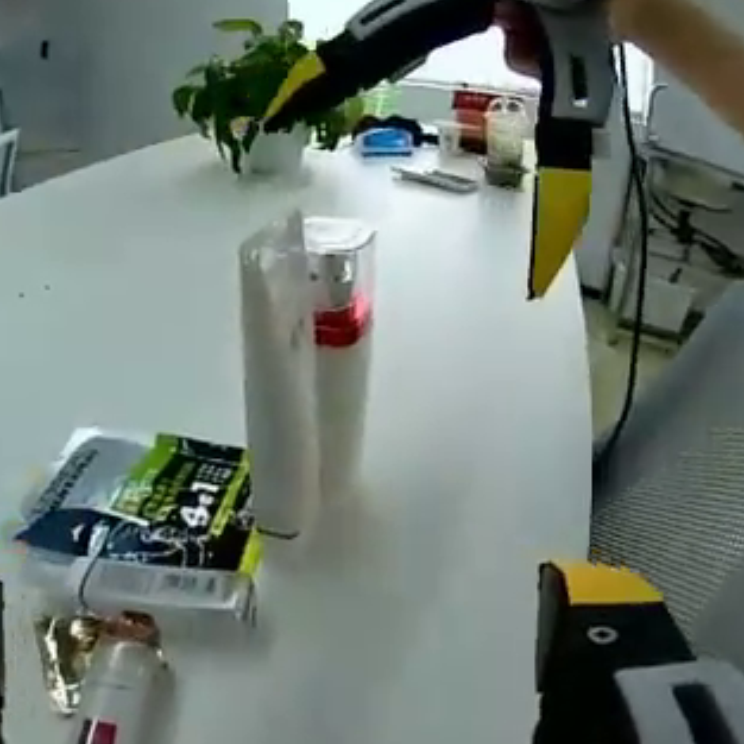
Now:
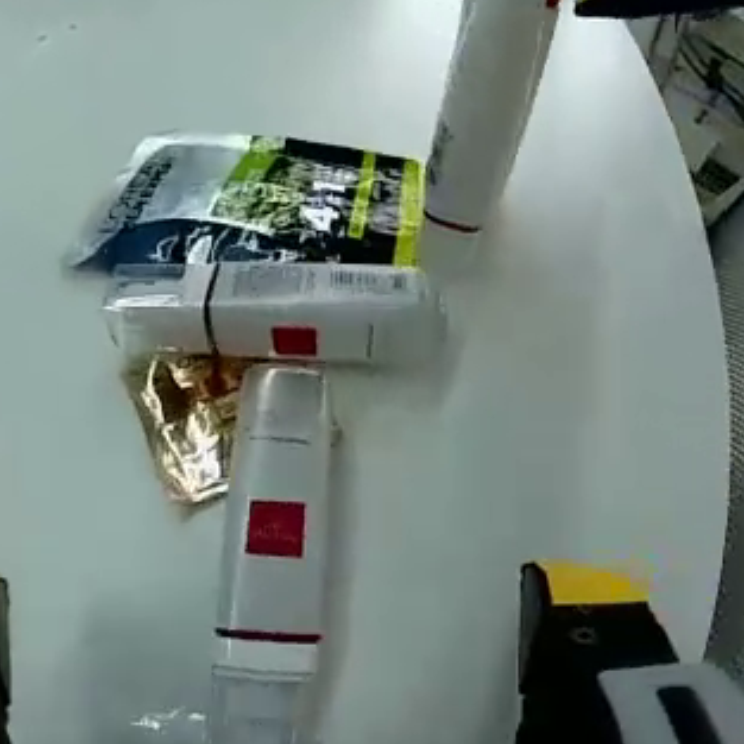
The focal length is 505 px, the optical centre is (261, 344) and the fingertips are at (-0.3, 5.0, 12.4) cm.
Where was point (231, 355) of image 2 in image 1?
[105, 620]
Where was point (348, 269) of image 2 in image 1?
[177, 573]
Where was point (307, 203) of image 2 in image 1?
[184, 502]
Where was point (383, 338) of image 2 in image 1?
[201, 625]
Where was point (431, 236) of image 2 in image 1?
[265, 539]
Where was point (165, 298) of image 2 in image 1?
[58, 578]
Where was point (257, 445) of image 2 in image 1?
[96, 687]
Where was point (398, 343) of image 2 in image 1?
[213, 629]
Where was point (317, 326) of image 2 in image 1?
[152, 613]
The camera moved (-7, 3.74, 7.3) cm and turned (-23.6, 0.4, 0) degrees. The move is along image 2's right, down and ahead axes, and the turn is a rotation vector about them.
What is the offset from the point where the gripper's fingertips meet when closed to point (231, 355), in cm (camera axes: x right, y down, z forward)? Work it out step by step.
Match in image 1: (105, 620)
Lens distortion: too large to triangulate
Depth: about 18.0 cm
Right of the camera = (x - centre x) * depth / focal length = (231 - 261) * 18.0 / 505 = -1.1 cm
Down from the camera = (y - centre y) * depth / focal length = (355 - 344) * 18.0 / 505 = 0.4 cm
Offset = (right, down, depth) - fingertips = (-1.1, 0.4, 18.0) - (-0.3, 5.0, 12.4) = (-0.8, -4.6, 5.6) cm
Between the fingers? no
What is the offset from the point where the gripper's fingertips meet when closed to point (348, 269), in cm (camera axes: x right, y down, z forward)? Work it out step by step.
Match in image 1: (177, 573)
Lens distortion: significant, but it mostly cancels in the depth
Corrected for the turn = (177, 573) rotated by (23.6, -0.4, 0) degrees = (181, 351)
Disparity in x = 181 - 348 = -167 px
Pixels from centre = 181 - 261 = -80 px
Depth = (focal length * move right - pixels from centre * move ahead) / disparity = (505 * (-7) - (-80) * 7.3) / (-167) = (-3535 - (-584)) / (-167) = -2951 / (-167) = 17.7 cm
Right of the camera = (x - centre x) * depth / focal length = (348 - 261) * 17.7 / 505 = 3.0 cm
Down from the camera = (y - centre y) * depth / focal length = (269 - 344) * 17.7 / 505 = -2.6 cm
Offset = (right, down, depth) - fingertips = (3.0, -2.6, 17.7) - (-0.3, 5.0, 12.4) = (3.3, -7.6, 5.3) cm
Between the fingers? no
